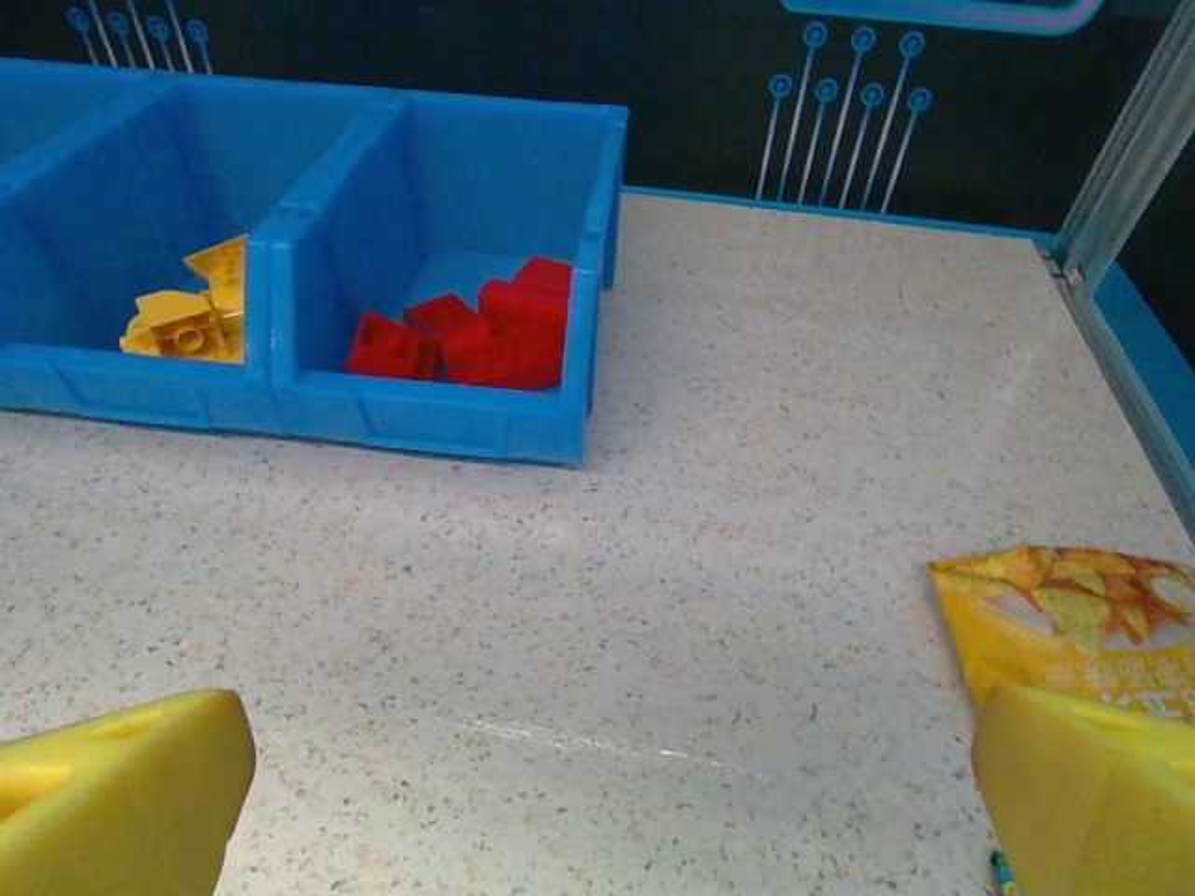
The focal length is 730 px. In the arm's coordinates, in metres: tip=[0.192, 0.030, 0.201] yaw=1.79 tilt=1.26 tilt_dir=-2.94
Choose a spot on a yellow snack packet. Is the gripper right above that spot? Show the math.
Yellow snack packet: pixel (1067, 607)
Going straight down, the gripper lands: below the image
Gap right in the image ≈ 0.205 m
Gap up in the image ≈ 0.135 m
Image right, in the arm's axes = (cos(yaw), sin(yaw)) = (cos(1.79), sin(1.79)) = (-0.217, 0.976)
Image up, in the arm's axes = (-sin(yaw), cos(yaw)) = (-0.976, -0.217)
Move = gap right · image right + gap up · image up = 0.205 · (-0.217, 0.976) + 0.135 · (-0.976, -0.217) = (-0.176, 0.171) m
New position = tip + move = (0.192, 0.030) + (-0.176, 0.171) = (0.016, 0.201) m
Distance to move = √((-0.176)² + 0.171²) = 0.245 m
Lined up (within 0.02 m)? 0.245 ≥ 0.02, so no
